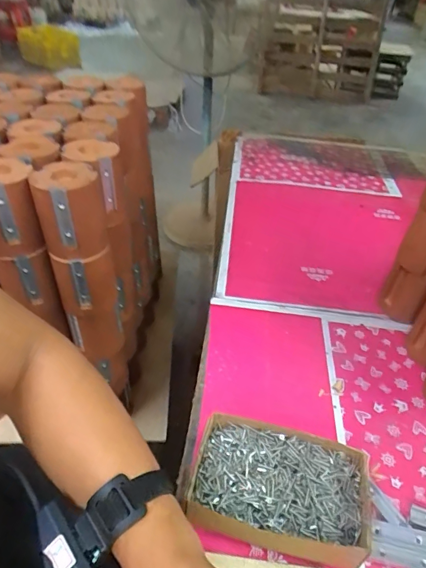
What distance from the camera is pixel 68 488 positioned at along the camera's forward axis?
1.063 feet

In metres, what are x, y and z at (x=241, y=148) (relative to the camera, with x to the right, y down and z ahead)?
(0.080, -0.371, 1.087)

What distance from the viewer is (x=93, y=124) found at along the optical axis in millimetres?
608

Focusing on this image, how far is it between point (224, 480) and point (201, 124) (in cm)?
146.9

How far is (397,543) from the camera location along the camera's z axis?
0.39m

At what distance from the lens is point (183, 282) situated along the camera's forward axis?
5.379 ft

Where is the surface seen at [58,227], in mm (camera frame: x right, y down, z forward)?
(-188, -69, 487)

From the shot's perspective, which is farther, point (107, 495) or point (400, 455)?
point (400, 455)

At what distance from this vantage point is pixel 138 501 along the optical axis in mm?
297

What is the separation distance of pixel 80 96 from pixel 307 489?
69.0 cm

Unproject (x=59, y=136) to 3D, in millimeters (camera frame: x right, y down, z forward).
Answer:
(-223, -214, 580)

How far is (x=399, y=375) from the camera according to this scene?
55.9cm

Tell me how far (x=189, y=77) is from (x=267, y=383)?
4.492ft

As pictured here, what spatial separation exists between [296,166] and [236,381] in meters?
0.66

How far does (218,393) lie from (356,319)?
0.884 ft

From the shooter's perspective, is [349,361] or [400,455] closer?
[400,455]

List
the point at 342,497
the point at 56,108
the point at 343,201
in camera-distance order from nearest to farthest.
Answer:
the point at 342,497, the point at 56,108, the point at 343,201

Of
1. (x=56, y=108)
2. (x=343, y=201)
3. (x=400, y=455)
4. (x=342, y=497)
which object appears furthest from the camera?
(x=343, y=201)

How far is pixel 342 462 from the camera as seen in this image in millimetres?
419

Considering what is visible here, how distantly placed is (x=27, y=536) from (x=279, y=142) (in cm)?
100.5

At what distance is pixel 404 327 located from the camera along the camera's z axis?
0.63 meters

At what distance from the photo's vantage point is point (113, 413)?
0.35 metres
